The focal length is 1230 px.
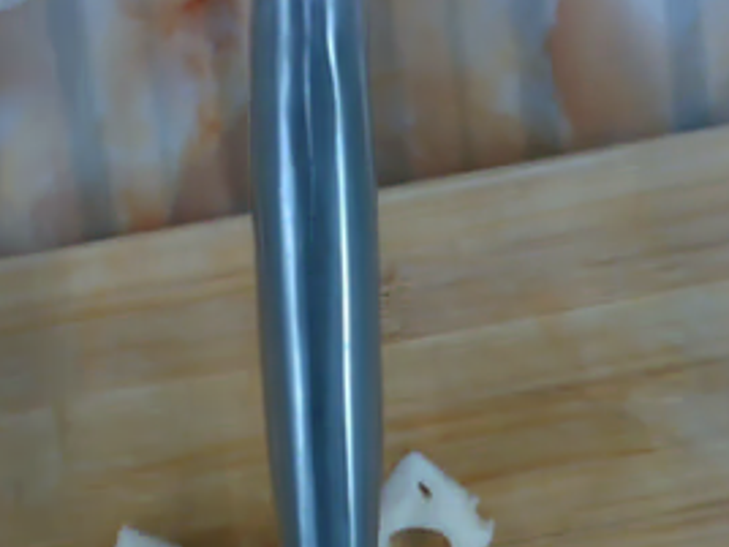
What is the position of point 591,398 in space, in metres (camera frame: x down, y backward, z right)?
(0.033, -0.319, 0.059)

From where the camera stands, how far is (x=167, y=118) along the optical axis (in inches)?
12.95

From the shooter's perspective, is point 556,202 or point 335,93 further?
point 556,202

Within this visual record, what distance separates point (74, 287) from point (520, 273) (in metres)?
0.114

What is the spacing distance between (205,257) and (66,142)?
0.051 metres

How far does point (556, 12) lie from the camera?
33.1 cm

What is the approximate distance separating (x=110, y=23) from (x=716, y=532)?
0.208m

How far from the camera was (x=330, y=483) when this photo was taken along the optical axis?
0.518 ft

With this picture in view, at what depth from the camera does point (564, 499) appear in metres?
0.320

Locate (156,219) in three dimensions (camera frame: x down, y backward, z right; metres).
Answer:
(-0.015, -0.330, -0.056)

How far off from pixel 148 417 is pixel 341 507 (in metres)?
0.166

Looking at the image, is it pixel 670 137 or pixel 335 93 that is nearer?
pixel 335 93

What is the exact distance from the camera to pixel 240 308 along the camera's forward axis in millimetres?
315

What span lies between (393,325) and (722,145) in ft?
0.312

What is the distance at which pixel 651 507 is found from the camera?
1.053ft

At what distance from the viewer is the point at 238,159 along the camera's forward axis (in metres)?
0.330

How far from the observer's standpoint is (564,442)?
1.048 ft

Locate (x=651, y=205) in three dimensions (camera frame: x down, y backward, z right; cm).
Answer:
(-1.7, -31.8, 7.3)

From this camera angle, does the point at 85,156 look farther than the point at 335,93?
Yes

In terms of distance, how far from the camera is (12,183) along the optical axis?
1.077ft

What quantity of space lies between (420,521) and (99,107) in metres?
0.137
